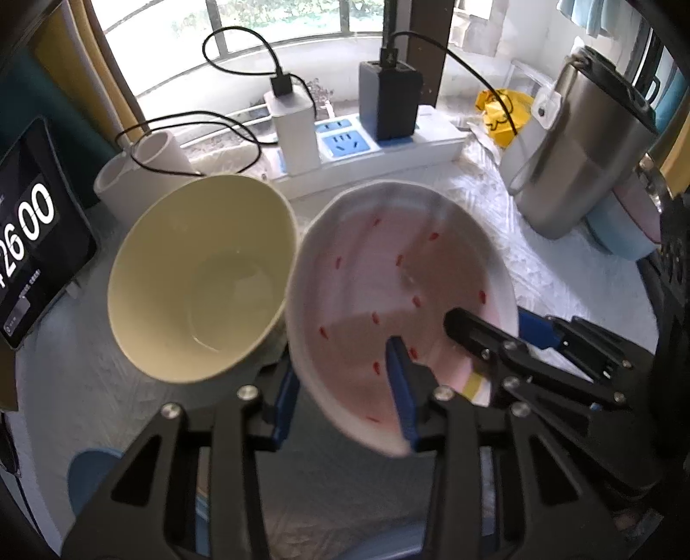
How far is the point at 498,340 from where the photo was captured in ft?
0.36

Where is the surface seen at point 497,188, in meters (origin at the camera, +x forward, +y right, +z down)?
(0.212, 0.148, -0.086)

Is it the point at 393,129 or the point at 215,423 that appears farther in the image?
the point at 393,129

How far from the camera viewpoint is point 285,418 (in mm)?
76

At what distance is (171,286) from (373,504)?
19.1cm

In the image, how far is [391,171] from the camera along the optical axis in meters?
0.21

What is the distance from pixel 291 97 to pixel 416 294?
0.511ft

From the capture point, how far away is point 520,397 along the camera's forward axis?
0.217 feet

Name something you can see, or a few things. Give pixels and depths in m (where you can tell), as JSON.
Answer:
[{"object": "power strip", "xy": [345, 142], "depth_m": 0.202}, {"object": "pink plate", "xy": [388, 267], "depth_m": 0.149}, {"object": "clock tablet", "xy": [34, 241]}, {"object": "cream bowl", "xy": [194, 275], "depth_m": 0.167}, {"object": "yellow bag", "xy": [500, 112], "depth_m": 0.182}, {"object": "steel jug", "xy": [578, 150]}]

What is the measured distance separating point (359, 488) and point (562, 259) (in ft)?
0.80

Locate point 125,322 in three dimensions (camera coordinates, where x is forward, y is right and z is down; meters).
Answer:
(0.107, -0.119, 0.024)

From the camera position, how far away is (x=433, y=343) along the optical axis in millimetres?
148

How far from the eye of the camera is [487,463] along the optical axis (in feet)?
0.39

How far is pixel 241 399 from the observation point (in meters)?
0.07

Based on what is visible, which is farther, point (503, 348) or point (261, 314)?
point (261, 314)

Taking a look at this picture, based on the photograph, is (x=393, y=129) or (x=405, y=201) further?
(x=393, y=129)

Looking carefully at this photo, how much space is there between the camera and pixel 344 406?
91mm

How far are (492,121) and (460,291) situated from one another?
18.2 cm
